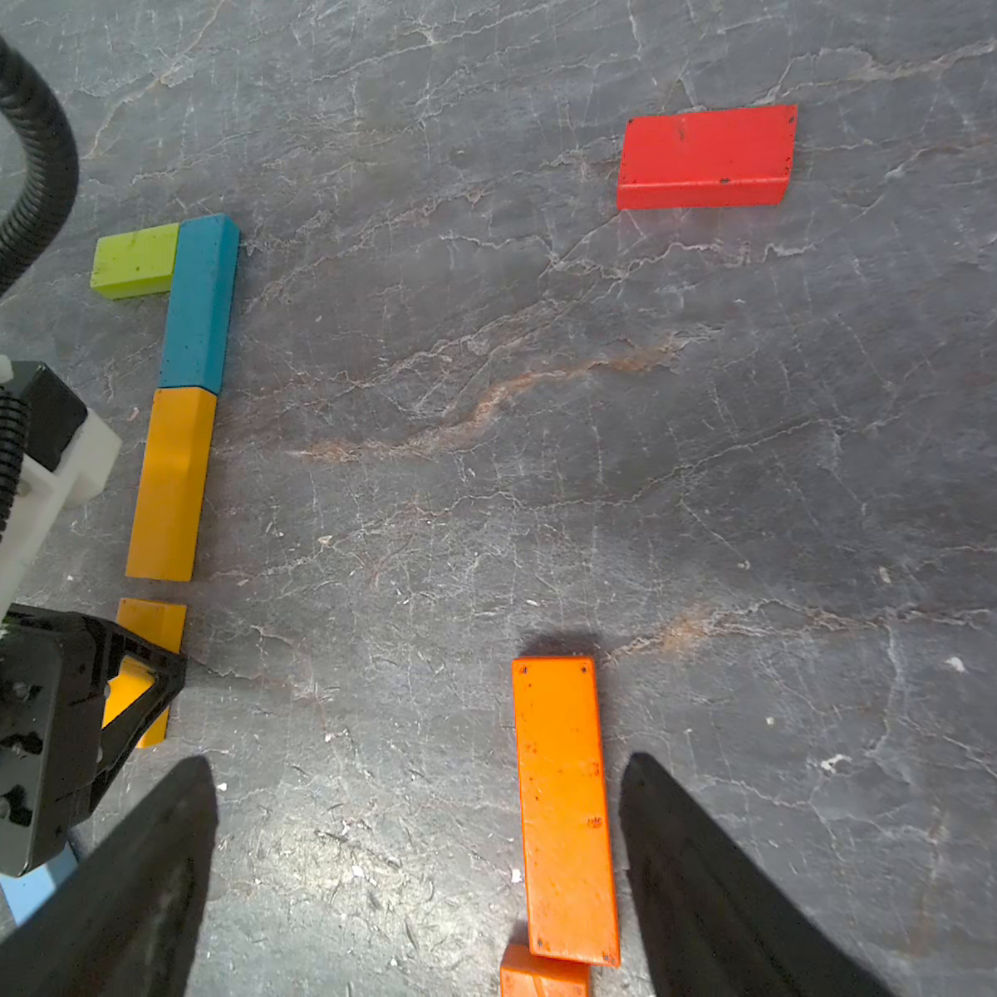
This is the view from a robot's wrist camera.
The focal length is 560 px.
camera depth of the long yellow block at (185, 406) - 28.3 cm.
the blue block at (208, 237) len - 8.8 cm.
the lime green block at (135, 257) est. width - 3.5 cm.
